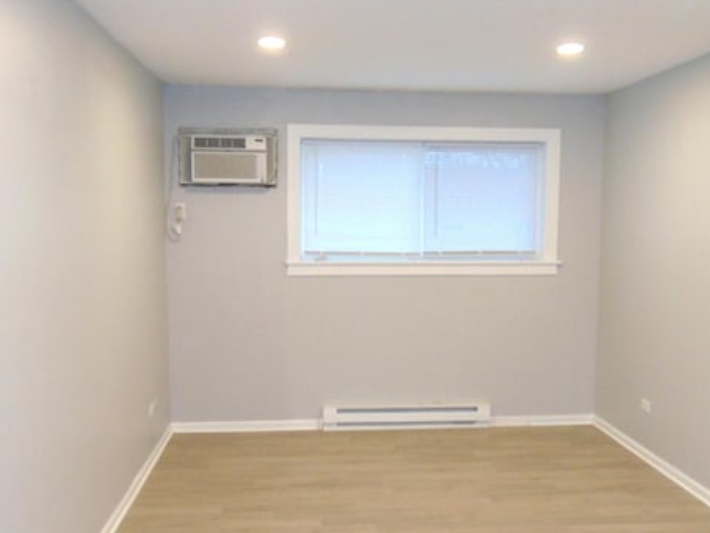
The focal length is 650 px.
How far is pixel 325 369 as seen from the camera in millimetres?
4662

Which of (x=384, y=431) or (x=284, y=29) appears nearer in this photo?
(x=284, y=29)

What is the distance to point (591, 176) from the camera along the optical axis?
186 inches

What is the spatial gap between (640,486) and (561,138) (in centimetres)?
244

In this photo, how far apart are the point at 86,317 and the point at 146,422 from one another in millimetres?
1272

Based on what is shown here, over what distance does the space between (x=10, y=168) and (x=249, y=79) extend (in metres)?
2.29

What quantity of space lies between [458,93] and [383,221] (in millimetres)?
1038

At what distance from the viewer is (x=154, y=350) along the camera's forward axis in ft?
13.5

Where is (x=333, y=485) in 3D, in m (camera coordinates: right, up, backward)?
(-0.13, -1.26, -3.66)

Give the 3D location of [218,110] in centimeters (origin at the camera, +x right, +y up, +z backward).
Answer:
(-92, 105, -450)

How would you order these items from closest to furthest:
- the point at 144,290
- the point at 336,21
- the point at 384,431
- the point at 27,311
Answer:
the point at 27,311, the point at 336,21, the point at 144,290, the point at 384,431

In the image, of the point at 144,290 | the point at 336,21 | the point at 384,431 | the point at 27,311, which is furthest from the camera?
the point at 384,431

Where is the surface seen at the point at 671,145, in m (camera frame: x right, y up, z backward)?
(1.87, 0.71, -3.84)

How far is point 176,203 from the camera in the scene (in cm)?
449

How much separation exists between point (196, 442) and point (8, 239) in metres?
2.64

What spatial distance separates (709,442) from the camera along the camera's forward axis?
134 inches

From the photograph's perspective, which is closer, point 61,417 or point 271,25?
point 61,417

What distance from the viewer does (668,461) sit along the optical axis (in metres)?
3.79

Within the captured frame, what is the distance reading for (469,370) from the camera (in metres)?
4.73

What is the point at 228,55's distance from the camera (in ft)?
11.9

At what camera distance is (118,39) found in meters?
3.35

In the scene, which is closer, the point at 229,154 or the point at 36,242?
the point at 36,242

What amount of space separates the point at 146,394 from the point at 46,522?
5.18 feet
